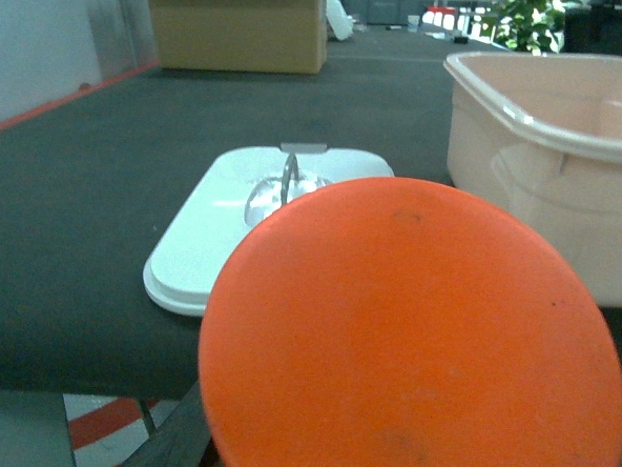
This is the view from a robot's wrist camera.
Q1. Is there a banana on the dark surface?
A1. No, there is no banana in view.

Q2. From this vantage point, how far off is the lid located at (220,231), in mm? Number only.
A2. 419

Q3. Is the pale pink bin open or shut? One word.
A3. Open

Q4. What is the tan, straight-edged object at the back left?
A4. It is a cardboard box.

